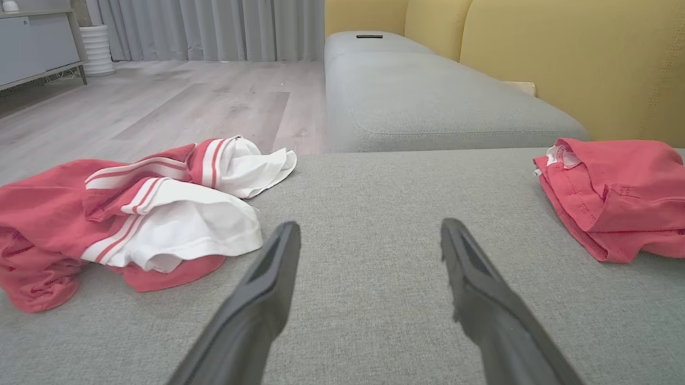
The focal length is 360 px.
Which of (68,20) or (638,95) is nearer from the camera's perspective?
(638,95)

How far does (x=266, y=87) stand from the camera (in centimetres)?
263.2

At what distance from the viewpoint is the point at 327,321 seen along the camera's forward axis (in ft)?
0.802

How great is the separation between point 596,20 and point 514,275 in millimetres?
855

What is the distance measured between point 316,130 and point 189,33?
259.2 centimetres

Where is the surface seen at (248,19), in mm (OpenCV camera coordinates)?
(-920, -1705, 3582)

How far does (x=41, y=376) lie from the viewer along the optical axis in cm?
22.0

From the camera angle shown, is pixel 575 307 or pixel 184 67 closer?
pixel 575 307

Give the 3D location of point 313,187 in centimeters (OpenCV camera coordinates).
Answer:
(-3.3, -0.5, 41.0)

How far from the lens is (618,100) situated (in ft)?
2.422

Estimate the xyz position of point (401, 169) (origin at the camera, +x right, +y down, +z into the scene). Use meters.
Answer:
(0.076, -0.029, 0.454)

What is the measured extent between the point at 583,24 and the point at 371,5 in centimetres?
220.7

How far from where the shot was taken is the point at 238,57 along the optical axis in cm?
373.7

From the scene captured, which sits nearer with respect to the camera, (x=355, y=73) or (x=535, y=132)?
(x=535, y=132)

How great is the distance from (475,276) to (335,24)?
310.4cm

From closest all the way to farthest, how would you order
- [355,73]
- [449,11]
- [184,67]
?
1. [355,73]
2. [449,11]
3. [184,67]

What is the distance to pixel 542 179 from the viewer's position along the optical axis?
0.366 metres

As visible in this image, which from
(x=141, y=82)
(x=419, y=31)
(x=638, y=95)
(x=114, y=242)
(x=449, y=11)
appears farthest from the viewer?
(x=141, y=82)

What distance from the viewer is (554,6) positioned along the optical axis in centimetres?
96.7

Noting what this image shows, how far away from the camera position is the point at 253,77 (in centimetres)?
296.7

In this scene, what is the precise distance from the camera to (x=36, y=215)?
27.8cm

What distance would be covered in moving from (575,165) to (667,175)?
7.6cm

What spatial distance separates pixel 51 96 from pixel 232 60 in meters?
1.710
